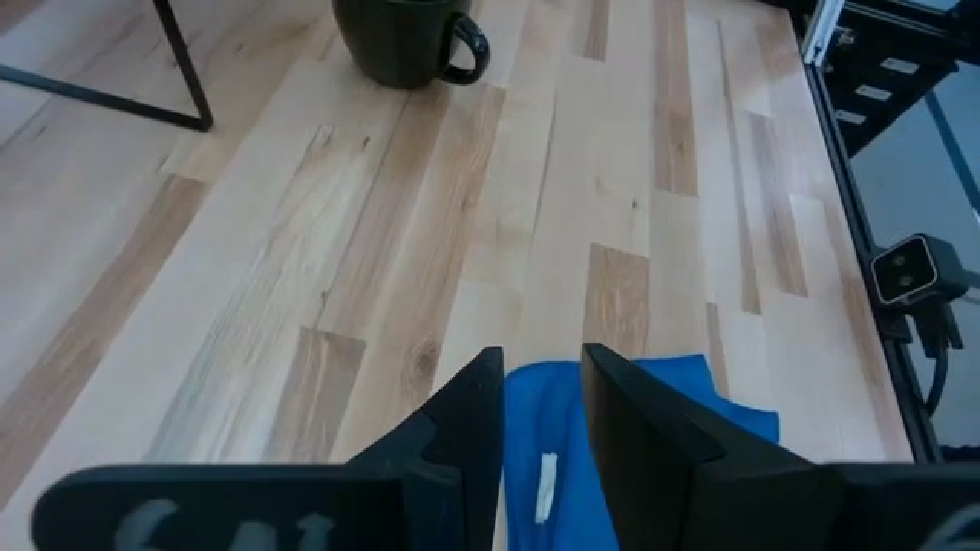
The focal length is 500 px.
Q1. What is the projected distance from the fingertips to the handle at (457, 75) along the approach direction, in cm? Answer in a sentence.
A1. To be level with the handle at (457, 75), the gripper must still advance 34.6 cm.

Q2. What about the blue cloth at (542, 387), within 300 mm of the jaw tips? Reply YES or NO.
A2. YES

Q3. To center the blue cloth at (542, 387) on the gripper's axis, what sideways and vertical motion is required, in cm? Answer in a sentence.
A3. To line the gripper up with the blue cloth at (542, 387) in its own frame, it should move 1.8 cm to the right and 10.6 cm down.

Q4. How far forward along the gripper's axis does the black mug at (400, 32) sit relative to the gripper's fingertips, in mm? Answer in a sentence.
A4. The remaining forward travel before the fingers are even with the black mug at (400, 32) is 298 mm.

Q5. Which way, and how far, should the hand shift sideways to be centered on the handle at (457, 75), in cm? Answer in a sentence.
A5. The arm's lateral step to align the jaws with the handle at (457, 75) is 4.3 cm to the left.

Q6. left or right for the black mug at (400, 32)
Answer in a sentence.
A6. Aligning the TCP with the black mug at (400, 32) requires a shift to the left.

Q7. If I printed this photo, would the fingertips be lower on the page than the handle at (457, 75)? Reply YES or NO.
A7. YES.

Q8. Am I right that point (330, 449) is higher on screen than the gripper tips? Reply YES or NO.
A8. NO.

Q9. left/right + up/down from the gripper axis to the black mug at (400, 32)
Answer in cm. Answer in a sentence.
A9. The in-plane displacement from the gripper axis to the black mug at (400, 32) amounts to 7.9 cm to the left and 10.2 cm up.

